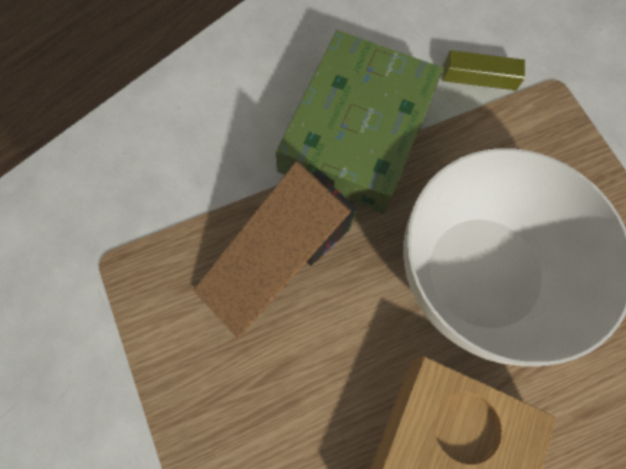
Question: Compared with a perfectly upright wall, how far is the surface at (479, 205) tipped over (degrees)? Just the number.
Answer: 46

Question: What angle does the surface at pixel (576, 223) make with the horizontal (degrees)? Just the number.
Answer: 66

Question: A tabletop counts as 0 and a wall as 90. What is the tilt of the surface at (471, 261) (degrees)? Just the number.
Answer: 0

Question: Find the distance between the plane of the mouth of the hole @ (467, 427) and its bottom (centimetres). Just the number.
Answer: 0.9

